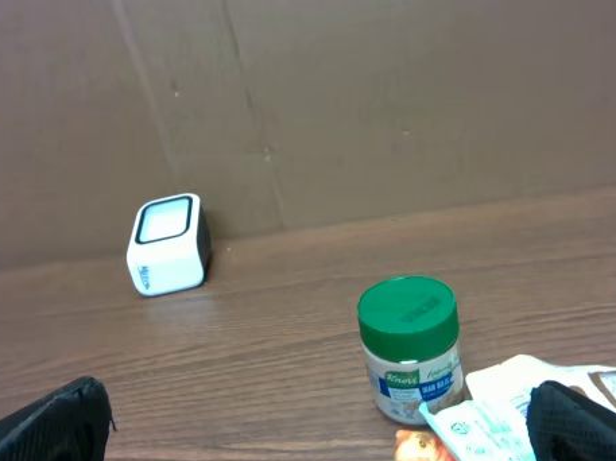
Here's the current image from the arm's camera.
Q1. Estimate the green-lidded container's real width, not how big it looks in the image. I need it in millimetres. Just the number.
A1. 59

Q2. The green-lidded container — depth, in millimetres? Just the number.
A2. 281

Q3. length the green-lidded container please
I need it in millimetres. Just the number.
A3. 98

